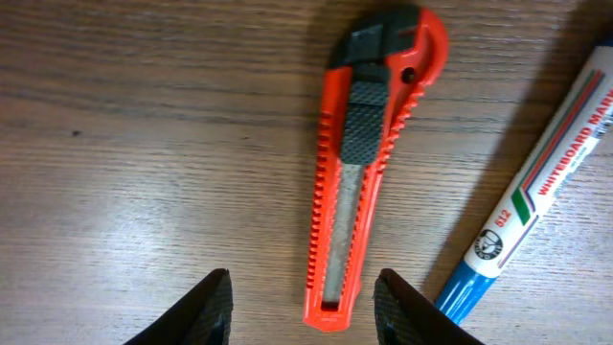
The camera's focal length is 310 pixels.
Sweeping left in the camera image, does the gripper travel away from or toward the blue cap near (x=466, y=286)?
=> away from
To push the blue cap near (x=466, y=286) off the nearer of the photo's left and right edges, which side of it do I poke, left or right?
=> left
